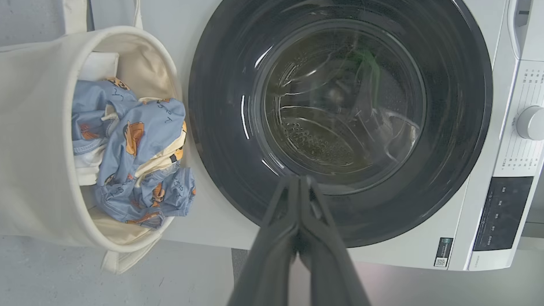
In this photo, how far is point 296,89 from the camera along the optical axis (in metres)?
0.522

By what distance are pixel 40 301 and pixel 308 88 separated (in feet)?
2.029

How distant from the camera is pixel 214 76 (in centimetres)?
48.0

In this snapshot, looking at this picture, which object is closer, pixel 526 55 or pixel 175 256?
pixel 526 55

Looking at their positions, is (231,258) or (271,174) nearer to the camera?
(271,174)

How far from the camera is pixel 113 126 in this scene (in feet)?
1.310

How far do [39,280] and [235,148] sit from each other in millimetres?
421

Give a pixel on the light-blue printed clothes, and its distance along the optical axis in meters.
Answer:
(129, 153), 0.406 meters

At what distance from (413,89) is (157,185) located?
0.446m

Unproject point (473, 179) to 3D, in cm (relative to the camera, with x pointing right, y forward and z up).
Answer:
(36.9, 48.0, -4.9)

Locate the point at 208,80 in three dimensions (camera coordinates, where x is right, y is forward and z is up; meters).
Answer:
(-0.103, 0.482, 0.119)

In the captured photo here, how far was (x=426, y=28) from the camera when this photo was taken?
405mm

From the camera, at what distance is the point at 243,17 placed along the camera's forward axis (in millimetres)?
448

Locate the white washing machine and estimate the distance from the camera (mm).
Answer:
[540,2], 376 mm

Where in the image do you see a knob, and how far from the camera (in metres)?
[534,122], 0.416 metres

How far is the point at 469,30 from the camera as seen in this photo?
37.7cm

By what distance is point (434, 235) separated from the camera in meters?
0.528

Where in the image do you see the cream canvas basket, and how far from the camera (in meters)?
(2,140), 0.335 meters

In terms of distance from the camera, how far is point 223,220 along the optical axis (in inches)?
24.28

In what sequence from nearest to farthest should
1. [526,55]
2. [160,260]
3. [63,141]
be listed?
[63,141], [526,55], [160,260]

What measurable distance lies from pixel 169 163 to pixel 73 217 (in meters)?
0.153
